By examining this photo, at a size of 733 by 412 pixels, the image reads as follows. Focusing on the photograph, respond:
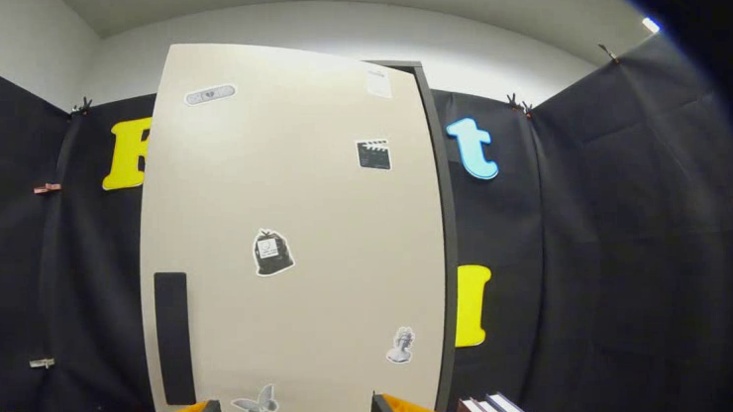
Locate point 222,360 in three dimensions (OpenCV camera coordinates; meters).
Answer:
(-0.157, 0.198, 0.291)

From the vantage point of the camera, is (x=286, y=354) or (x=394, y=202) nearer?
(x=286, y=354)

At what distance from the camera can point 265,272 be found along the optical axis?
33.9 centimetres

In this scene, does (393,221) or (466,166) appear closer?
(393,221)

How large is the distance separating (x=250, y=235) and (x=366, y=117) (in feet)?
0.818

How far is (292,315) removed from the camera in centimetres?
34.0

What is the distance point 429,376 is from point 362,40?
1.440 metres

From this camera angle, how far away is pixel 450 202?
452 millimetres

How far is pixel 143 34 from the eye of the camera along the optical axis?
3.303 ft

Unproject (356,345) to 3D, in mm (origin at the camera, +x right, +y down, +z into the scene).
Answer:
(-6, 195, 363)

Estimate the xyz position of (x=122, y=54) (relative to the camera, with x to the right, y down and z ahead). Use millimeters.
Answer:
(-962, -832, 942)

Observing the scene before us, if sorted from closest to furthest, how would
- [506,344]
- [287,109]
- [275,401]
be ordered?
[275,401] < [287,109] < [506,344]

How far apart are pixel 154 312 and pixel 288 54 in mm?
441

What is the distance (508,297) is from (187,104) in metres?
1.135

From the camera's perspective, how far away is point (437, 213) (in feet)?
1.473

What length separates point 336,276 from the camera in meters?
0.373

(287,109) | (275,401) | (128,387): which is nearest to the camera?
(275,401)

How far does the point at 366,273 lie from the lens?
390mm

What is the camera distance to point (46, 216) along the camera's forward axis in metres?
0.598

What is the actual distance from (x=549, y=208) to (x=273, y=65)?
44.52 inches

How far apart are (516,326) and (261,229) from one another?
105.3 centimetres

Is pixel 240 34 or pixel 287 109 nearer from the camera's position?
pixel 287 109

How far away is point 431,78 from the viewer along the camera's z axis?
131.8cm
